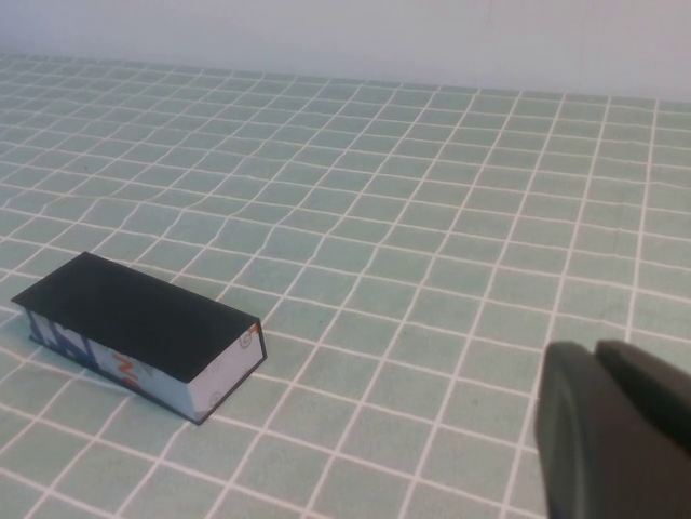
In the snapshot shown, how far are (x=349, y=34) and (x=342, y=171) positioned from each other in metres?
0.251

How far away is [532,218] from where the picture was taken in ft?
1.952

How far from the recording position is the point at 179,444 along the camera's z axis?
421 mm

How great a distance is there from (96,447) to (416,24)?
629 millimetres

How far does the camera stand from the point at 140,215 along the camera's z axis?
0.673m

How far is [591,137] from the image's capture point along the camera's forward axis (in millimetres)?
711

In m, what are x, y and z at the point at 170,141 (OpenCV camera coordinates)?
(-0.216, -0.165, 0.820)

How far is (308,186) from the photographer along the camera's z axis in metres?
0.690

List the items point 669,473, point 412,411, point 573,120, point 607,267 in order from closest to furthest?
point 669,473
point 412,411
point 607,267
point 573,120

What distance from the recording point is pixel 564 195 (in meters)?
0.622

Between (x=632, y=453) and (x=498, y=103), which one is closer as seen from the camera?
(x=632, y=453)

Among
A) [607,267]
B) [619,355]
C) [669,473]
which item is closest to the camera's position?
[669,473]

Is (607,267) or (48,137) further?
(48,137)

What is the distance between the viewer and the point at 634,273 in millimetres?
517

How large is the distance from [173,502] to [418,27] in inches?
25.50

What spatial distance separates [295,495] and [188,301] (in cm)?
16.2

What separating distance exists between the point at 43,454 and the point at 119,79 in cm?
74.4

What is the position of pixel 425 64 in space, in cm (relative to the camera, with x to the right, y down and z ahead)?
(10.6, -27.0, 84.8)

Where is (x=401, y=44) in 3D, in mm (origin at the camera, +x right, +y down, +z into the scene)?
(74, -293, 843)

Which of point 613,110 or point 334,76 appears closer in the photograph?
point 613,110

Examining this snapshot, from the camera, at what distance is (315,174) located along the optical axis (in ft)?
2.325

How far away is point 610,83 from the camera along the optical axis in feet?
2.561

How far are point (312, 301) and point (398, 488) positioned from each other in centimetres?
19.0
